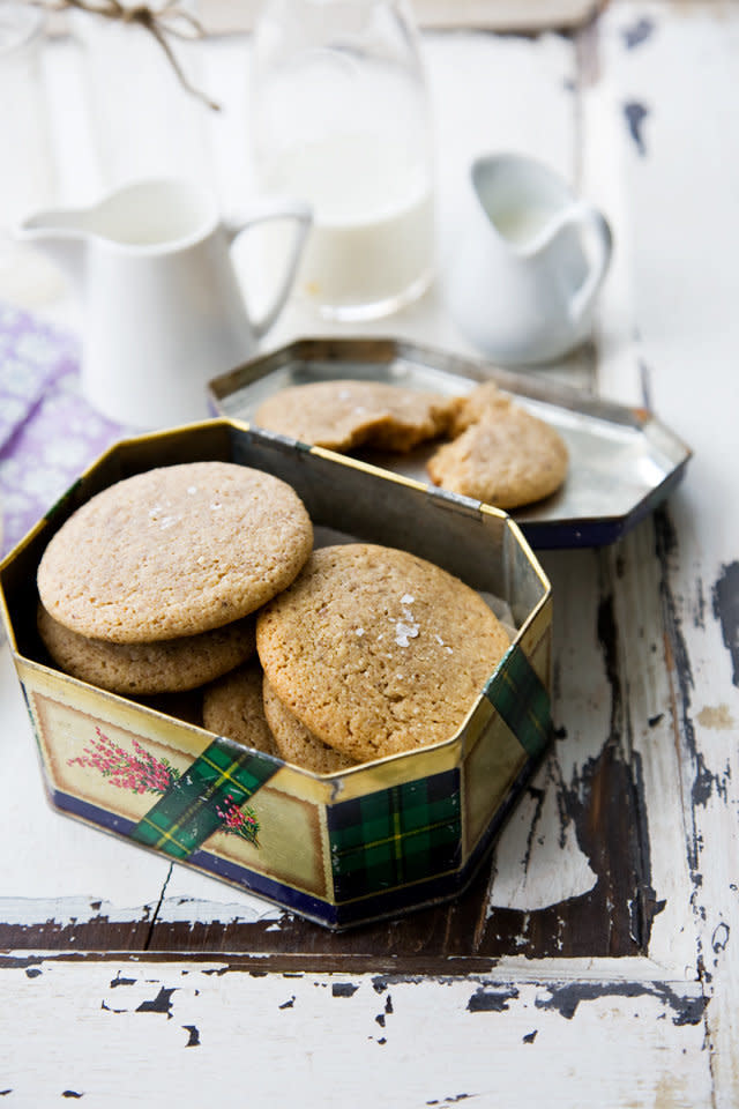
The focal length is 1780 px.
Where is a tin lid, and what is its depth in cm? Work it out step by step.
Location: (581, 418)
Endpoints: (238, 366), (674, 484)
Span in the image = √((674 - 238)² + (484 - 366)²) = 452 px
Real span ≈ 16.5 cm
Distance = focal length · real span / span in the image = 1780 · 16.5 / 452 = 65.0 cm
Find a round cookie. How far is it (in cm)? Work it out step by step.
Location: (174, 552)
Endpoints: (40, 592), (306, 515)
Span in the image = √((306 - 40)² + (592 - 515)²) = 277 px
Real span ≈ 8.4 cm
Distance = focal length · real span / span in the image = 1780 · 8.4 / 277 = 54.0 cm
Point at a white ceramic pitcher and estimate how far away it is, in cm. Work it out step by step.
Location: (158, 294)
Endpoints: (154, 180), (165, 425)
Span in the image = √((165 - 154)² + (425 - 180)²) = 245 px
Real span ≈ 9.2 cm
Distance = focal length · real span / span in the image = 1780 · 9.2 / 245 = 66.8 cm
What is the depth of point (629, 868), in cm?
54.4
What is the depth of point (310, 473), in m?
0.59
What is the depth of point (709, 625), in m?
0.61
